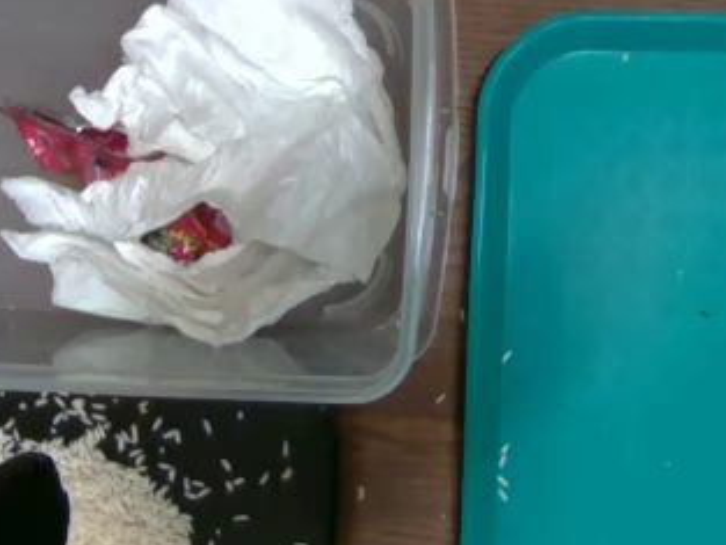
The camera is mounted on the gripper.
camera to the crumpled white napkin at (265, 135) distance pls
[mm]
roughly 320 mm
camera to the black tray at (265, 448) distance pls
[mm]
roughly 347 mm
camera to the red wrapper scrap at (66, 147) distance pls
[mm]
roughly 316 mm
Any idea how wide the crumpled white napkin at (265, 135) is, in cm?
roughly 16.1 cm
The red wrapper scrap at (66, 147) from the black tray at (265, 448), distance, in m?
roughly 0.159 m
